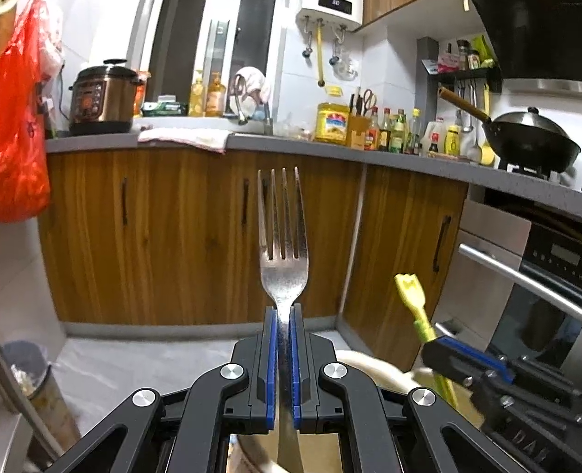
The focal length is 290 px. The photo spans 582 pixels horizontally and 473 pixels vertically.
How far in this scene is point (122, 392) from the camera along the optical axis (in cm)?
71.7

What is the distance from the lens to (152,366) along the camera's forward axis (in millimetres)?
871

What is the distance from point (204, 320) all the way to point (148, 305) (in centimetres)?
22.7

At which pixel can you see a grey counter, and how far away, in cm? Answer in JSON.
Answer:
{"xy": [424, 161], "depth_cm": 69.5}

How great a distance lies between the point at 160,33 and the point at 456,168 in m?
1.609

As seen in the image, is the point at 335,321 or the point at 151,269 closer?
the point at 151,269

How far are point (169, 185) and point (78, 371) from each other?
2.510 feet

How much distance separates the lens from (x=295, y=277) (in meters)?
0.141

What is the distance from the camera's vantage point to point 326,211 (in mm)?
1030

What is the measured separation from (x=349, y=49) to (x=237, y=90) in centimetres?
76.6

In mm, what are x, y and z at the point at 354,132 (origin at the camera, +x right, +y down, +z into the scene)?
(319, -523, 1345)

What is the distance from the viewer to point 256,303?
3.507ft

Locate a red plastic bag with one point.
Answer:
(16, 134)

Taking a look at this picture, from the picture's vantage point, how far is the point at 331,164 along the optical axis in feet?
3.224

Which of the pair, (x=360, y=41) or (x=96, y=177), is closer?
(x=96, y=177)

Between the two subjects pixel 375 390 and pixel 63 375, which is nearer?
pixel 375 390

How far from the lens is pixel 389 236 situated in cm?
89.1

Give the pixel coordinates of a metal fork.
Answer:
[284,258]

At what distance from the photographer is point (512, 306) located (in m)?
0.453

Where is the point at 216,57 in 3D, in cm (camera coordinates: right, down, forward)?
(-41.2, -101.1, 134.0)
